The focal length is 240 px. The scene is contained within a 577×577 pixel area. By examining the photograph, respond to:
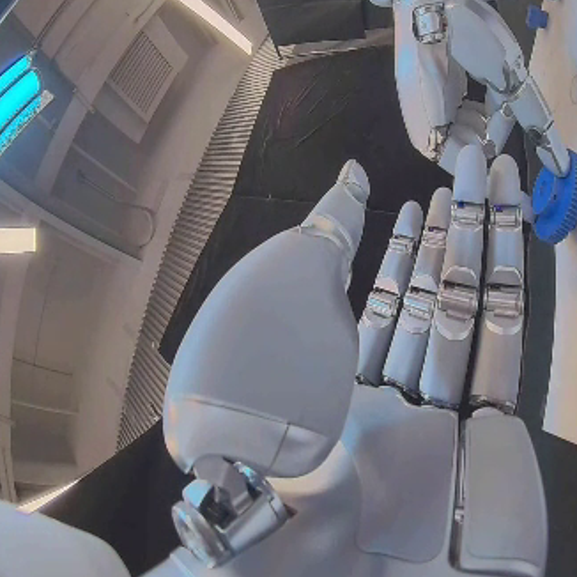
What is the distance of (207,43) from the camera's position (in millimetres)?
1791

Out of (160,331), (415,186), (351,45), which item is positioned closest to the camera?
(415,186)

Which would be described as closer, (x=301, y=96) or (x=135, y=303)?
(x=301, y=96)

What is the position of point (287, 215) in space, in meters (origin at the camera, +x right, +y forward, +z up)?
(-0.006, 0.964, 0.238)

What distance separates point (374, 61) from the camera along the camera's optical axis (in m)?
0.881

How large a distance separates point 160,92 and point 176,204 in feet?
2.949

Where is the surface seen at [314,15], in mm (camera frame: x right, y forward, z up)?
(86, 929, 1139)

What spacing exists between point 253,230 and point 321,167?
36.7cm

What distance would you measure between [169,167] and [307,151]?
1.282 m

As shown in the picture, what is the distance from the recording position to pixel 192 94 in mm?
1759

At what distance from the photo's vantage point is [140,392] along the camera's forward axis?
4.515ft

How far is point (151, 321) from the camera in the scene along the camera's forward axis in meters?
1.461

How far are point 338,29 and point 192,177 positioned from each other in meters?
1.220

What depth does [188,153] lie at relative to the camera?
1683 millimetres

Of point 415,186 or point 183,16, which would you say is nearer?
point 415,186

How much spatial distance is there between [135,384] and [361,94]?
1871 mm

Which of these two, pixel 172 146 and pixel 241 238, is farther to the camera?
pixel 172 146

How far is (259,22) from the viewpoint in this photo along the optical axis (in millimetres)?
1751

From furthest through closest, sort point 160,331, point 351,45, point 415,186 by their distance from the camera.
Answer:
point 160,331, point 351,45, point 415,186

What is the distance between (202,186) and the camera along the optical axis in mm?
1467

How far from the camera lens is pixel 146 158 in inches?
67.76

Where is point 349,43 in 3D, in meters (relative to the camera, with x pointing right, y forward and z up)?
(0.295, 1.001, 1.063)

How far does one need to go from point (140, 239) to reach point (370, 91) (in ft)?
5.770
